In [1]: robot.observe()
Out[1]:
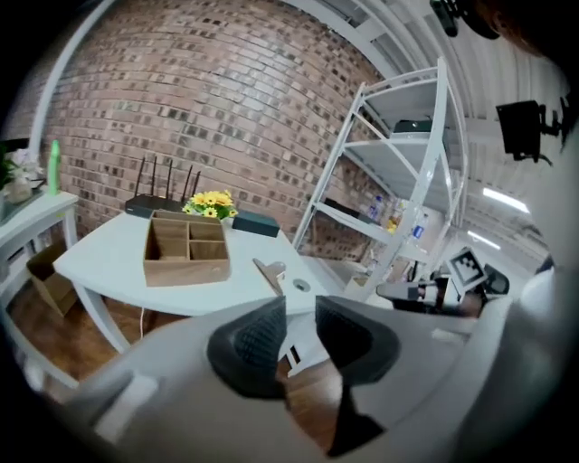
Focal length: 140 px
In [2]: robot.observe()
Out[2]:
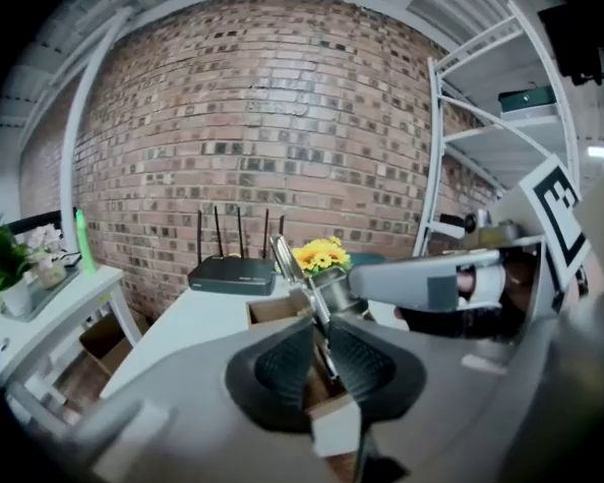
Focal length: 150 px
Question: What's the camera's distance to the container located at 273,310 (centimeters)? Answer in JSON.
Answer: {"answer_cm": 24}

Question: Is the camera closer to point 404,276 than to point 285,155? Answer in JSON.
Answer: {"answer": true}

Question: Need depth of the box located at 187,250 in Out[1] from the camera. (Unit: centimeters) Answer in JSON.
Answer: {"answer_cm": 26}

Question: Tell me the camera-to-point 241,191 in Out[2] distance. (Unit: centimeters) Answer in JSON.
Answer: {"answer_cm": 56}

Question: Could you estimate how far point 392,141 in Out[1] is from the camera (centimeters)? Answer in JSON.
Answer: {"answer_cm": 47}

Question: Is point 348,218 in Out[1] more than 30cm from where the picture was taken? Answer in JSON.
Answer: {"answer": true}

